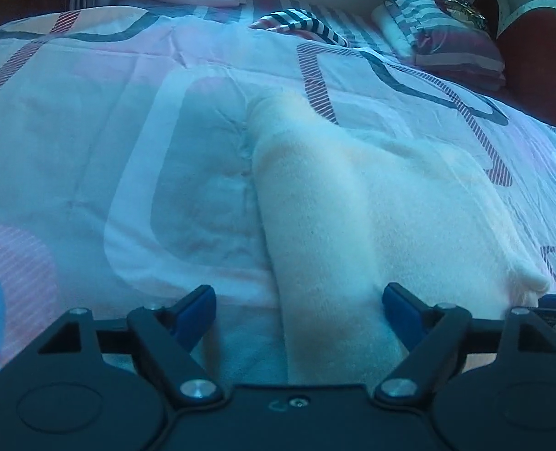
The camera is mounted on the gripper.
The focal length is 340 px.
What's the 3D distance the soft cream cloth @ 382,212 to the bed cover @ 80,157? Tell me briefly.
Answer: About 0.195 m apart.
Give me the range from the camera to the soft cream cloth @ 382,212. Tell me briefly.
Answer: Close to 0.182 m.
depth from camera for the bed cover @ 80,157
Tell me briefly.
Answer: About 0.199 m from the camera.
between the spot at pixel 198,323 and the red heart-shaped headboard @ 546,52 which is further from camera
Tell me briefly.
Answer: I'd go with the red heart-shaped headboard @ 546,52.
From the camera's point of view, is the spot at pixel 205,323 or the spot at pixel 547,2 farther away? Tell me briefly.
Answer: It would be the spot at pixel 547,2.
